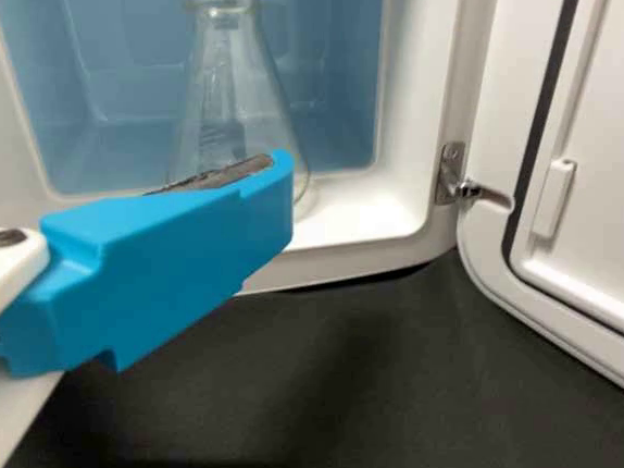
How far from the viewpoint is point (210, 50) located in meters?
0.235

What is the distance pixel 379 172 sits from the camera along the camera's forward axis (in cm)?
30.4

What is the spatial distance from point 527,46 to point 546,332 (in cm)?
12.4

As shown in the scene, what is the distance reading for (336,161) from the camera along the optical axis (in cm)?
32.1

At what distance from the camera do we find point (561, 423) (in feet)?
0.617

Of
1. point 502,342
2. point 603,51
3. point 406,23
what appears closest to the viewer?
point 603,51

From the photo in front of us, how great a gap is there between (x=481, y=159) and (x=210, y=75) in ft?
0.457

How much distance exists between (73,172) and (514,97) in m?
0.256

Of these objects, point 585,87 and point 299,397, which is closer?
point 585,87

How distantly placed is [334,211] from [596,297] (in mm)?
135

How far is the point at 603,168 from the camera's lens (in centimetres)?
18.0

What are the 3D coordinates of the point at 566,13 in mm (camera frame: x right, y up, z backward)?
(90, 78, -170)

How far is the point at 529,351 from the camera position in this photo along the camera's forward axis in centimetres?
21.8

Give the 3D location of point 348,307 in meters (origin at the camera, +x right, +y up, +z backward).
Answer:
(0.019, -0.038, -0.246)

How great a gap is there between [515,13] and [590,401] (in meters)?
0.157

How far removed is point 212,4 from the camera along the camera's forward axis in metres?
0.223

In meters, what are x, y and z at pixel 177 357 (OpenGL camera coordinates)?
(-0.063, -0.057, -0.222)

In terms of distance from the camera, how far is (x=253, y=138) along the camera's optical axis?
10.09 inches

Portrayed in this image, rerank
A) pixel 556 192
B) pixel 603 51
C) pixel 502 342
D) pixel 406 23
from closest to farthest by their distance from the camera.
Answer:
1. pixel 603 51
2. pixel 556 192
3. pixel 502 342
4. pixel 406 23

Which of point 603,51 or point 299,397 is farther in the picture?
point 299,397

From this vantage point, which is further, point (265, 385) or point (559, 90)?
point (265, 385)

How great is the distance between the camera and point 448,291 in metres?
0.253

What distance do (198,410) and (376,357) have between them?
81 mm
